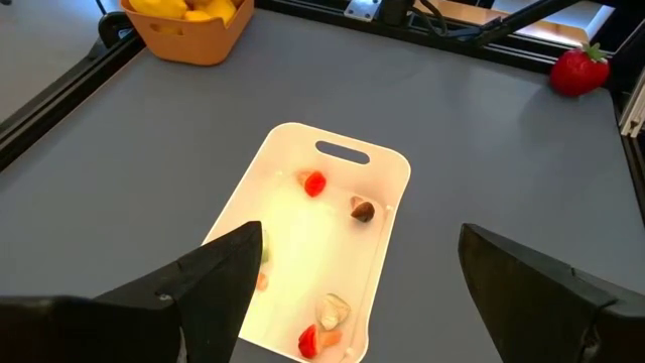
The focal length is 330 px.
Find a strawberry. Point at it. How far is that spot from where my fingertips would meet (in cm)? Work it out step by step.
Where the fingertips would meet: pixel (355, 242), depth ~ 11.0 cm
Strawberry: pixel (581, 69), depth ~ 46.9 cm
Ahead = object depth - fingertip depth = 46.9 - 11.0 = 35.9 cm
Right of the fingertips ~ 36.1 cm
Down from the fingertips ~ -18.8 cm
Total distance = sqrt(ahead**2 + right**2 + down**2) = sqrt(35.9**2 + 36.1**2 + (-18.8)**2) = 54.3 cm
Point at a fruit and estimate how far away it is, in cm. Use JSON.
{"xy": [314, 341], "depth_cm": 26.1}
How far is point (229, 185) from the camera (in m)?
0.376
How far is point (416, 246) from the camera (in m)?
0.343
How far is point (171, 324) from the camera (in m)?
0.062
